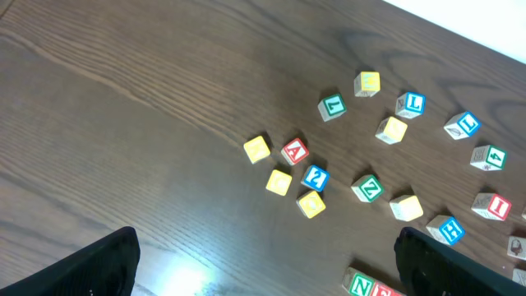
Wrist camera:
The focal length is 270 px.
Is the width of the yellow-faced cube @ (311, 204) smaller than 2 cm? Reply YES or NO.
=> NO
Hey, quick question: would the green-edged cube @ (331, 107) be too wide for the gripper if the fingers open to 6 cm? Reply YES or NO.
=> NO
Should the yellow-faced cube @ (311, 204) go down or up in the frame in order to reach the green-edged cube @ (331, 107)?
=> up
